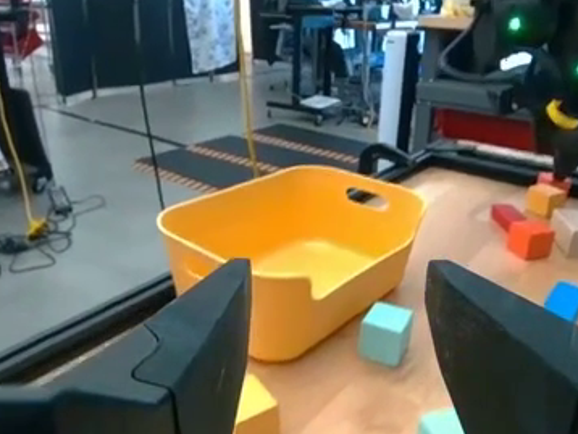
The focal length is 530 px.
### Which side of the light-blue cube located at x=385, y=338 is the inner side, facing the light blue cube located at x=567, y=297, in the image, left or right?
Right

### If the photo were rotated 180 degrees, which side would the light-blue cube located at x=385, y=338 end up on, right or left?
Left

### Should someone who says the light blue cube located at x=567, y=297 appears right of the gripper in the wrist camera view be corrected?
No

